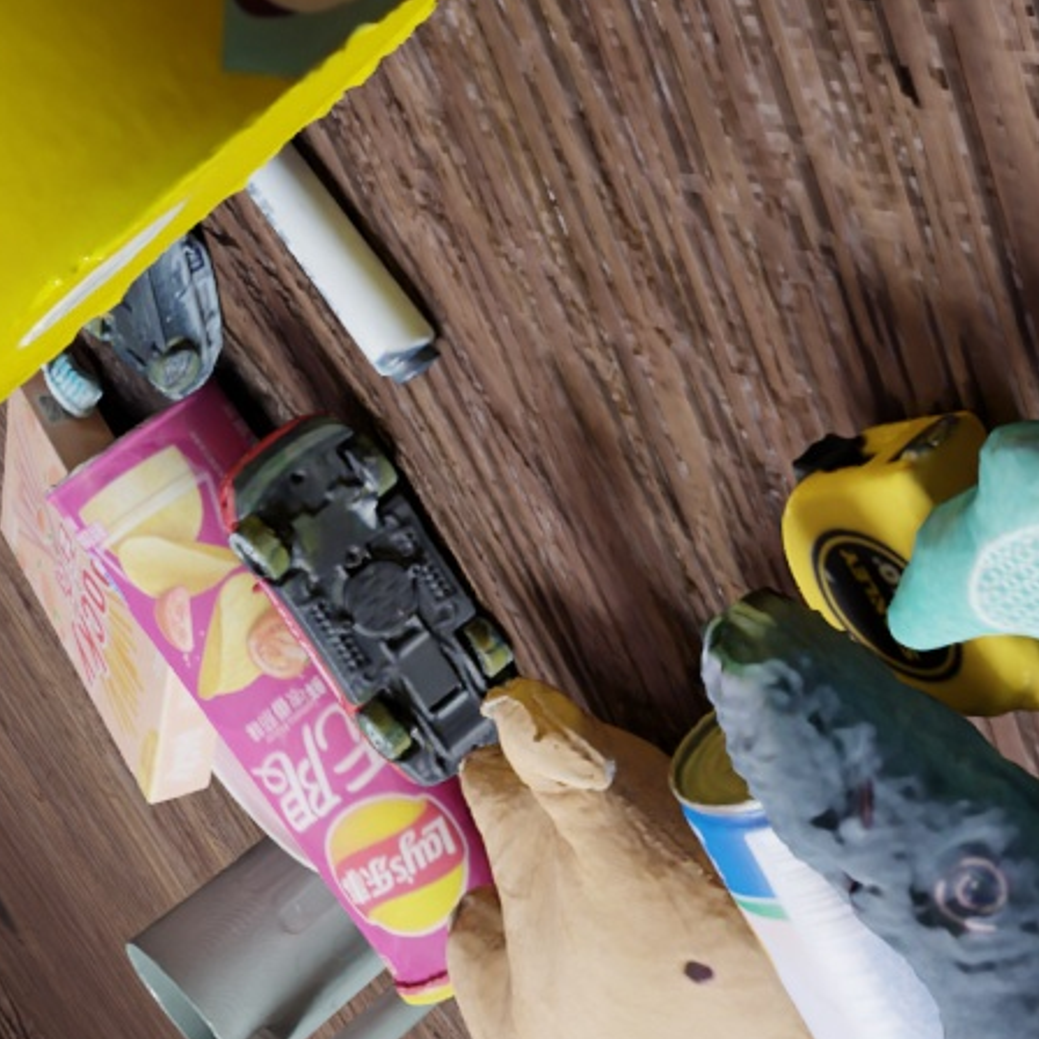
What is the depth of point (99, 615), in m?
0.79
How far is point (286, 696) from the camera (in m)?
0.67
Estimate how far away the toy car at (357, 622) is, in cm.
63.7
